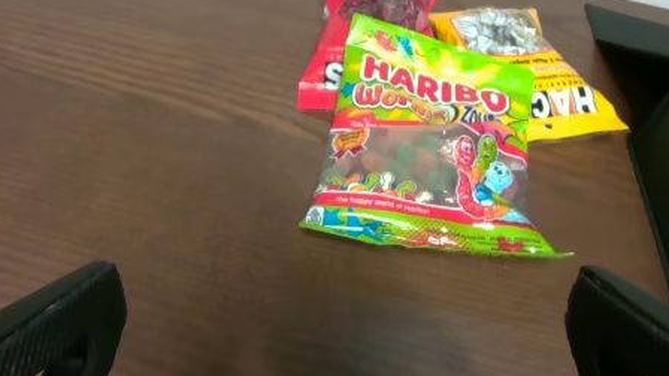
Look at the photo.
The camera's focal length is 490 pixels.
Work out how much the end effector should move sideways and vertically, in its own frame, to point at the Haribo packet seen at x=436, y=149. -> right: 5.9 cm, down: 7.8 cm
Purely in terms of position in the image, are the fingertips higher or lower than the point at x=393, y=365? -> higher
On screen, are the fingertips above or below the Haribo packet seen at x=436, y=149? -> below
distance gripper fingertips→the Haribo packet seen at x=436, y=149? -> 21.5 cm
